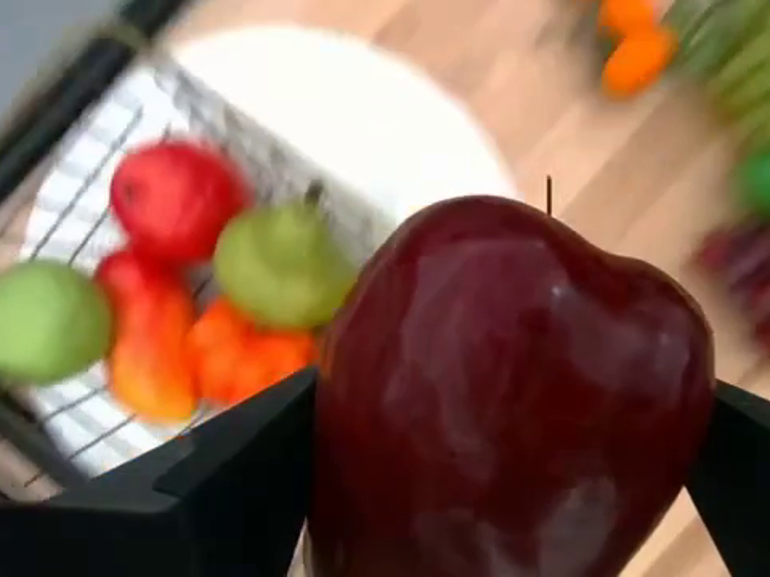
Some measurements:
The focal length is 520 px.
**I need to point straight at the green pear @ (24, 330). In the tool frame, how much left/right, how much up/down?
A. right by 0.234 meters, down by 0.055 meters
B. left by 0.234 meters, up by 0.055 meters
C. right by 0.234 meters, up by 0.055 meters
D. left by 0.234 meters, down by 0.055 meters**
D

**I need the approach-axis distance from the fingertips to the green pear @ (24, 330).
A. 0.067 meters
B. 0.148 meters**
B

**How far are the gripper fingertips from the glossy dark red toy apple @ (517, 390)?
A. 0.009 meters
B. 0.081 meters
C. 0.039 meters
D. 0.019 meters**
C

